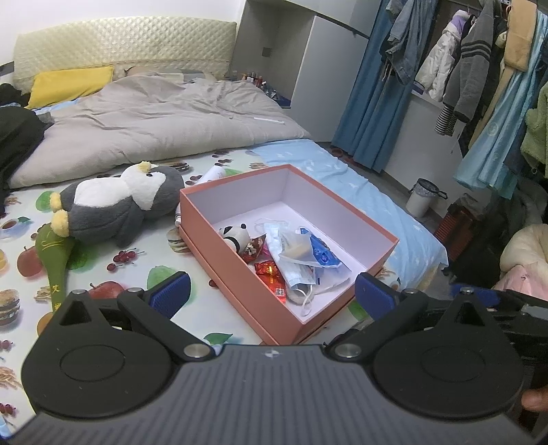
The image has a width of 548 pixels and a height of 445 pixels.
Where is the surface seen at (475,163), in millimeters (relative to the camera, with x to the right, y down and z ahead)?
(1003, -255, 957)

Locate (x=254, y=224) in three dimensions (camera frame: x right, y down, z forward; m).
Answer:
(-0.046, 0.022, 0.618)

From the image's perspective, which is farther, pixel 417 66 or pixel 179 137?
pixel 417 66

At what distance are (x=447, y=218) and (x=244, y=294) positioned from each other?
5.369 feet

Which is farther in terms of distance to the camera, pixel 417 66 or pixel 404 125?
pixel 404 125

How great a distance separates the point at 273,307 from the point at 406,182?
2.376 meters

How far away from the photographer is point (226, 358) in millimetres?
56

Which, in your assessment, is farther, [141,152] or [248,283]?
[141,152]

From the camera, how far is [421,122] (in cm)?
197.3

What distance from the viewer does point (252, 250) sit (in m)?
0.492

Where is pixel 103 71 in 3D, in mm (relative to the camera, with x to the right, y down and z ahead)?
(-1178, -1001, 1282)

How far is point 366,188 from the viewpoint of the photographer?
35.99 inches

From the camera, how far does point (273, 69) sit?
6.801 feet

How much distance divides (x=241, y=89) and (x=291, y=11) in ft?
3.564

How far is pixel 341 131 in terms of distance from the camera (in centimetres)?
252.7

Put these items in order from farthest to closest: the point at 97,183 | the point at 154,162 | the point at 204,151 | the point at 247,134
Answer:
the point at 247,134
the point at 204,151
the point at 154,162
the point at 97,183

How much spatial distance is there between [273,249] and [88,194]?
396mm

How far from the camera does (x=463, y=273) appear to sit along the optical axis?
4.276 feet

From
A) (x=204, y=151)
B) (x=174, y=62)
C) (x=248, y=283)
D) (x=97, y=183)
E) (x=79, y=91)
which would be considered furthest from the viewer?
(x=174, y=62)

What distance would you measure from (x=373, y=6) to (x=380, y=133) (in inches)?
50.56

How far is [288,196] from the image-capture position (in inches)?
27.32

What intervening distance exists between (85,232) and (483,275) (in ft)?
5.964
